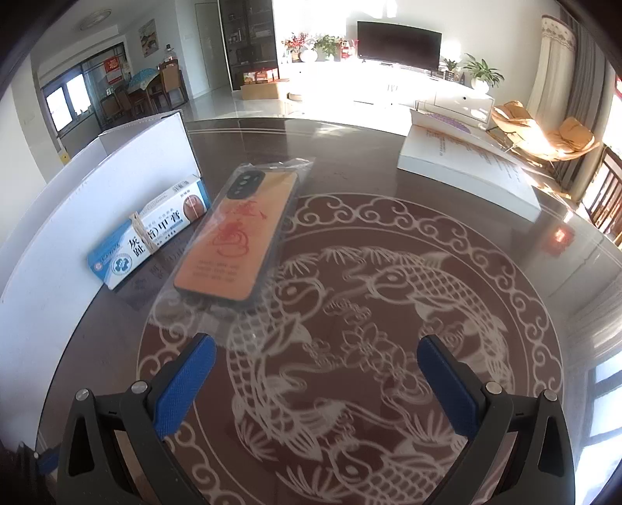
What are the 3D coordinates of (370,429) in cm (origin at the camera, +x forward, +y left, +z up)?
(11.6, -3.3, -9.6)

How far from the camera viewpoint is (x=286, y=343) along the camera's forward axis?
152 mm

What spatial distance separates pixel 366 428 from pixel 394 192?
224mm

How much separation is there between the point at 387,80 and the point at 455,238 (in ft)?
8.573

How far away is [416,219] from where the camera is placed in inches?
8.49

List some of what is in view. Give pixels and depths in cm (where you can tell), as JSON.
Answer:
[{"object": "box", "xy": [152, 233], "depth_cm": 19.3}, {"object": "white board", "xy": [78, 202]}, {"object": "case", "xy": [237, 241], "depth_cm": 18.8}]

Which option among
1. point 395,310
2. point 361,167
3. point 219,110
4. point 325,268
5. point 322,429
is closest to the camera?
point 322,429

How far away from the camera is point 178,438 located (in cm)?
11.0

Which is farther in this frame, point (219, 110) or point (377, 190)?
point (219, 110)

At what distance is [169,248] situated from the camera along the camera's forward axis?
208mm

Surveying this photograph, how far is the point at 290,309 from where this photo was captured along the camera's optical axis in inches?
6.54

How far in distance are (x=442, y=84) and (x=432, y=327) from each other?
268.9 cm

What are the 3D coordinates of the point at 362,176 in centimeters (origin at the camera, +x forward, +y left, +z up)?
(26.1, -5.5, 10.6)

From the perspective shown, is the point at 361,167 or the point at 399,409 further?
the point at 361,167

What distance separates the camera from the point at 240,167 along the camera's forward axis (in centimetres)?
26.4

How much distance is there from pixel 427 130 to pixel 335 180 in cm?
17.7

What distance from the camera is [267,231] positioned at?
0.191 m

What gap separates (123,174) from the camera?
172 mm
